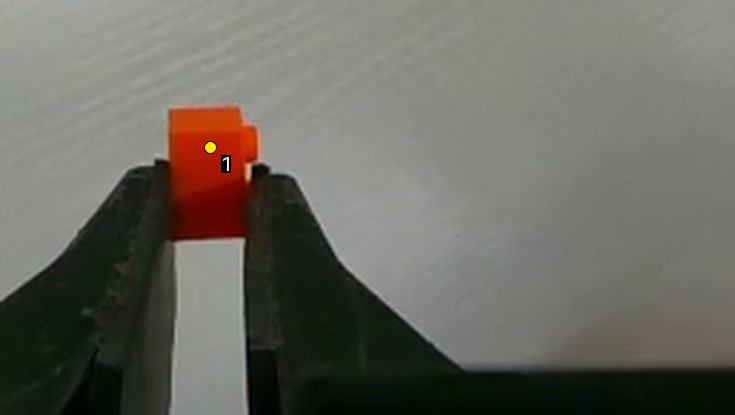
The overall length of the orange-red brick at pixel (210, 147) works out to 2 cm.
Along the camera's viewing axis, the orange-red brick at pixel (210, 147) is 15 cm out.
